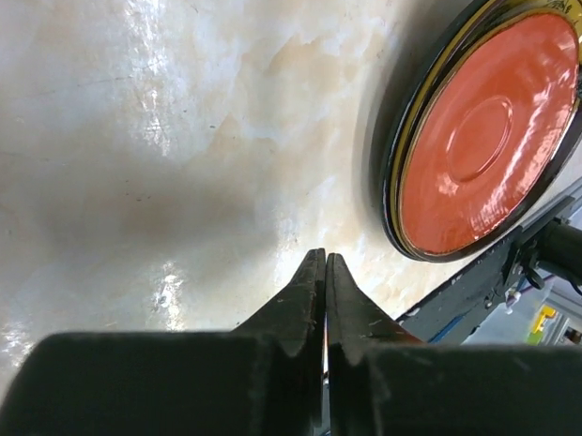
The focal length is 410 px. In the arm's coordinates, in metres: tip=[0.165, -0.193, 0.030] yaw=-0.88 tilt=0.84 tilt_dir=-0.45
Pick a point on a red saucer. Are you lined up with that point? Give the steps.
Red saucer: pixel (495, 119)
Spot straight below the gripper: (287, 240)
Gap right in the image ≈ 0.118 m
Gap up in the image ≈ 0.027 m
Image right, in the arm's axes = (cos(yaw), sin(yaw)) = (cos(-0.88), sin(-0.88)) = (0.637, -0.771)
Image up, in the arm's axes = (-sin(yaw), cos(yaw)) = (0.771, 0.637)
Move = gap right * image right + gap up * image up = 0.118 * (0.637, -0.771) + 0.027 * (0.771, 0.637) = (0.096, -0.074) m
Target = tip + move = (0.165, -0.193) + (0.096, -0.074) = (0.261, -0.267) m
Distance to move = sqrt(0.096^2 + (-0.074)^2) = 0.121 m
Lined up (within 0.02 m)? 0.121 >= 0.02, so no
